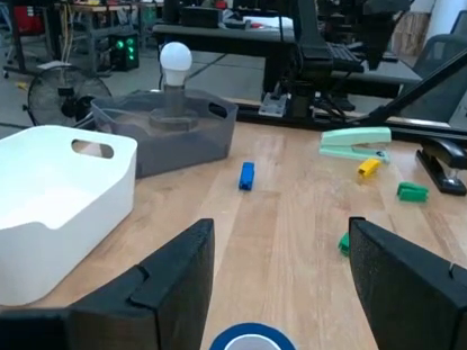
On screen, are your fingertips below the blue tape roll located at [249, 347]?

No.

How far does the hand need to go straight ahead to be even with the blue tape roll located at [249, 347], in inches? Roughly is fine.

4 inches.

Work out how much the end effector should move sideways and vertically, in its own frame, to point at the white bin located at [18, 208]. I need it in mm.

Left by 266 millimeters, down by 127 millimeters.

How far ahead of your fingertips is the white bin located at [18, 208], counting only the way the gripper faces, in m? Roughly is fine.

0.27 meters.

